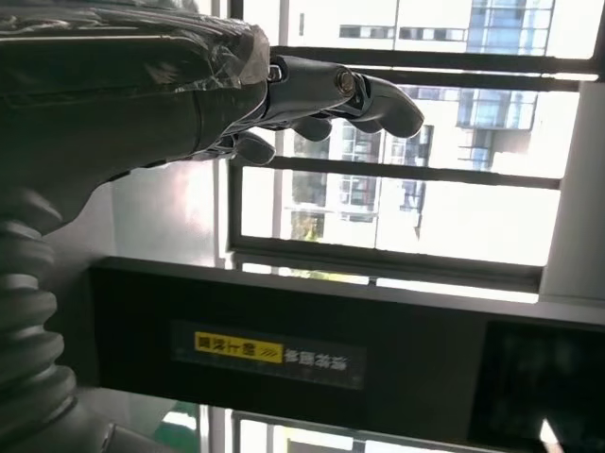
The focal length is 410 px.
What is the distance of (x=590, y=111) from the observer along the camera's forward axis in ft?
6.020

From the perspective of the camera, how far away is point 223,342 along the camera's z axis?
409mm

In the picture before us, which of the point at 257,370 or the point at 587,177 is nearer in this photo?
the point at 257,370

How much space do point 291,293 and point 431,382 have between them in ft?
0.514

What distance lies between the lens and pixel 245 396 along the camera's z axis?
417 mm

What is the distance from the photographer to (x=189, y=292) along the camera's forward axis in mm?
405

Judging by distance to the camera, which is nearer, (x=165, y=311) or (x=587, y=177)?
(x=165, y=311)

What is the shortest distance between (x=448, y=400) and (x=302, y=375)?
142mm

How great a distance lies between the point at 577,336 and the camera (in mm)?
342

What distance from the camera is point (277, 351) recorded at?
39.9 cm

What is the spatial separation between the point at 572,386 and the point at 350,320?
0.677ft

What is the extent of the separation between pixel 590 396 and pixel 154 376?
16.71 inches

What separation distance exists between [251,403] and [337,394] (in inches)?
3.56

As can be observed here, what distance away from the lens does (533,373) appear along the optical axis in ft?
1.164

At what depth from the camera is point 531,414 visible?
0.363 m

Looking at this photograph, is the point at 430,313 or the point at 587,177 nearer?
the point at 430,313

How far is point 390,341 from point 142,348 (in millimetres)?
259

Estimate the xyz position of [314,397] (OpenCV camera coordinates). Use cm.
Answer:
(1.2, 17.2, 40.2)

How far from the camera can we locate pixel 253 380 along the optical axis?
0.411 m

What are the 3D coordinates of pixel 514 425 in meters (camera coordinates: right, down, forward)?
(0.199, 0.186, 0.368)

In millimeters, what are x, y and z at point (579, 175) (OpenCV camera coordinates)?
(1345, -250, 1915)
